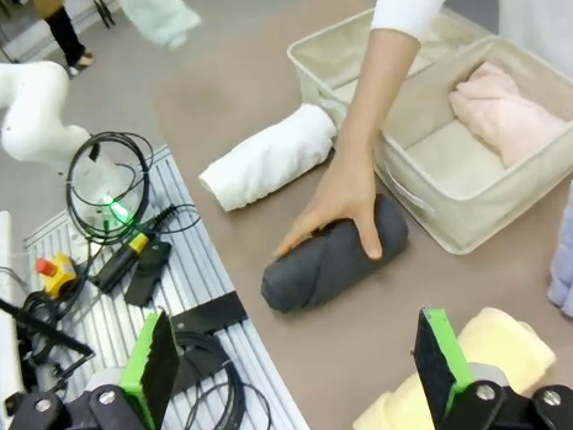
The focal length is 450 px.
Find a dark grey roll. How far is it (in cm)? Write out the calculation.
Position in the image: (330, 261)
Edge pixels: (268, 302), (402, 216)
Size in pixels = √((402 - 268)² + (302 - 216)²) = 159 px
Actual size ≈ 20.9 cm
Depth = focal length × actual size / size in pixels = 450 × 20.9 / 159 = 59.2 cm
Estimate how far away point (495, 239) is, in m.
0.589
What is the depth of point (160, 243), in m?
0.937
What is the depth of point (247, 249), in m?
0.701
